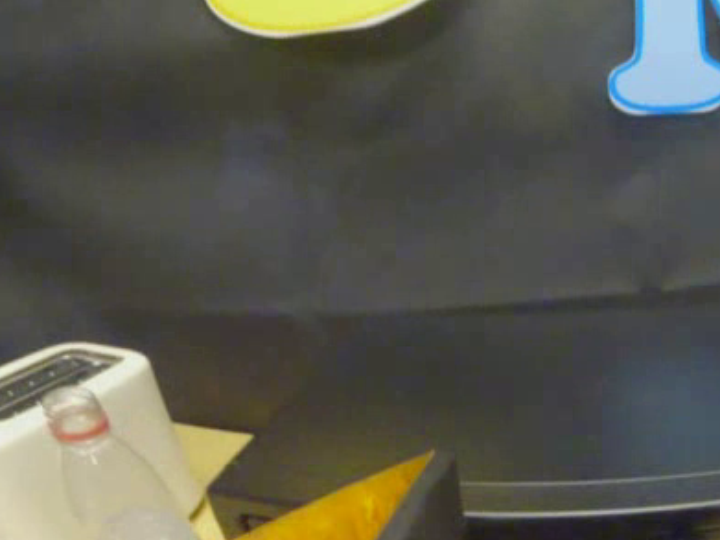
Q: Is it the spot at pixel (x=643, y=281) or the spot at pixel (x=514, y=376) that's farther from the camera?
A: The spot at pixel (x=643, y=281).
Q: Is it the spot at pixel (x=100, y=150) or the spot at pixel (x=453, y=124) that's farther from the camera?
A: The spot at pixel (x=100, y=150).
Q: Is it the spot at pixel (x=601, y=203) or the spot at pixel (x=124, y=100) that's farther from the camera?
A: The spot at pixel (x=124, y=100).
